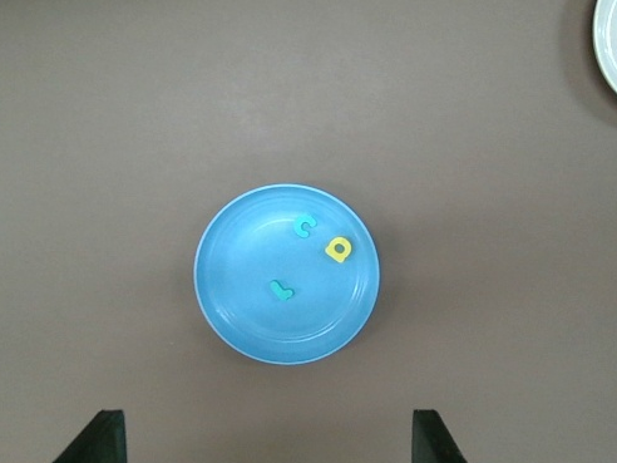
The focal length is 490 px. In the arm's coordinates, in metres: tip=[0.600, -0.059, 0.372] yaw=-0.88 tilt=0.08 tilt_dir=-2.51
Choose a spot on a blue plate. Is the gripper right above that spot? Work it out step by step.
Blue plate: at (248, 256)
Where the gripper would land: (293, 235)
Error right in the image ≈ -0.049 m
Error up in the image ≈ -0.023 m
Image right, in the arm's axes = (cos(yaw), sin(yaw)) = (cos(-0.88), sin(-0.88)) = (0.637, -0.771)
Image up, in the arm's axes = (-sin(yaw), cos(yaw)) = (0.771, 0.637)
Move = error right × image right + error up × image up = -0.049 × (0.637, -0.771) + (-0.023) × (0.771, 0.637) = (-0.049, 0.023) m
New position = tip + move = (0.600, -0.059) + (-0.049, 0.023) = (0.551, -0.036) m
Distance to move = √((-0.049)² + 0.023²) = 0.054 m
Lined up (within 0.02 m)? 0.054 ≥ 0.02, so no
